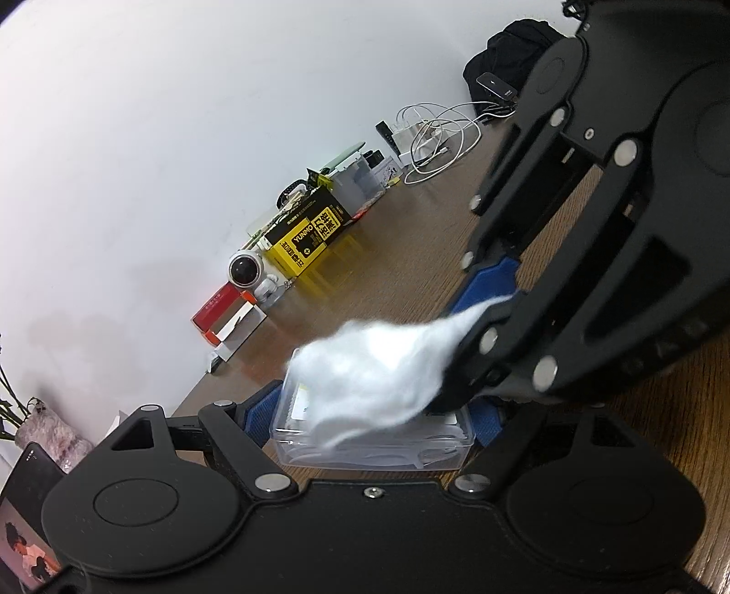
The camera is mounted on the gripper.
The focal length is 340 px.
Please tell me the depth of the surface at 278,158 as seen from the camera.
30.1 inches
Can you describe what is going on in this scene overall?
A black gripper with blue pads holds a clear plastic box, while a second black gripper reaches in from the right holding a fluffy white material. Behind them, assorted items including a yellow and black box, a red box and tangled white cables are lined up along a pale wall.
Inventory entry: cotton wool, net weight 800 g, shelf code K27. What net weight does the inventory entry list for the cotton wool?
800 g
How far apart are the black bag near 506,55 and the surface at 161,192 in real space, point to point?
49.7 inches
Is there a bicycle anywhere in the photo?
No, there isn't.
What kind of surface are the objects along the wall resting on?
A brown wood-grain tabletop
